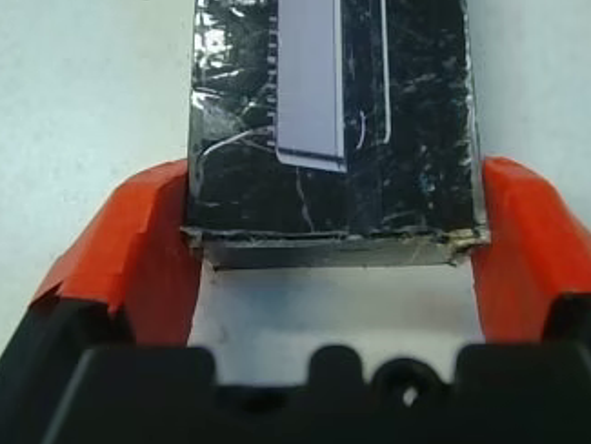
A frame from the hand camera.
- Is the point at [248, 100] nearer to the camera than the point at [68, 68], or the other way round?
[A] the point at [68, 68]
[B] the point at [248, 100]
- B
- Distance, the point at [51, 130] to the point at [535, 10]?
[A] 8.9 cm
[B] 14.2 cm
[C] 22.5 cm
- B
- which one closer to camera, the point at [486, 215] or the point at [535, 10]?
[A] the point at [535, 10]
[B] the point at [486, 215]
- B
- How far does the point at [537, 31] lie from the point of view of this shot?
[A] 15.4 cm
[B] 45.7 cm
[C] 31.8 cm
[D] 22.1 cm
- A
